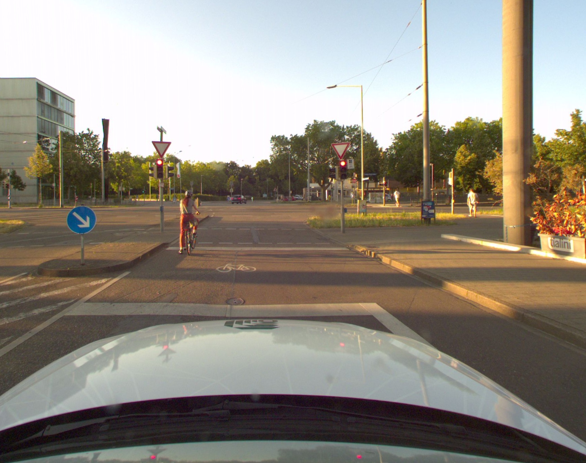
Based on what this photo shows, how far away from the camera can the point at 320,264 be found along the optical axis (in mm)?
8011

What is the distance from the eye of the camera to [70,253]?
858 cm

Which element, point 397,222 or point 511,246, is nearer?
point 511,246

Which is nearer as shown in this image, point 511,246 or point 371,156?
point 511,246

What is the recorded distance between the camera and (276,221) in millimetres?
20527

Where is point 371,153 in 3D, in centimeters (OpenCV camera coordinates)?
(1338, -1377, 5938)

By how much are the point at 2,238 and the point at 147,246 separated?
9213mm

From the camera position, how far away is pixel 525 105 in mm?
9888

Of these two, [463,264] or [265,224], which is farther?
[265,224]

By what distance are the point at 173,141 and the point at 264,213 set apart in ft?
47.0

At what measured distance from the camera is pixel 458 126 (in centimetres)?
7655

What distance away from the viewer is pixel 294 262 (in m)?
8.03

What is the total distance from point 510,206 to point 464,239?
5.34 ft

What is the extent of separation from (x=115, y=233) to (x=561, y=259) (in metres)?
14.6

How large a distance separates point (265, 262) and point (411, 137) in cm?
7064

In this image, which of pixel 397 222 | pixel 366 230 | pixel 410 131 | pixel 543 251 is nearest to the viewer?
pixel 543 251

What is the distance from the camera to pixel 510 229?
10439mm

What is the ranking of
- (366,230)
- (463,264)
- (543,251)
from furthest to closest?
(366,230) > (543,251) > (463,264)

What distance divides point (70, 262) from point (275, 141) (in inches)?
2466

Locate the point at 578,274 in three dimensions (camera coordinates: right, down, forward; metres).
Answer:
(4.92, 0.68, 6.64)

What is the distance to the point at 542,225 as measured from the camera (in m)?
8.73

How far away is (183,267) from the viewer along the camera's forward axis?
7133mm

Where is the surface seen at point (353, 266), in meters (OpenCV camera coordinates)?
(1.31, 0.75, 7.80)
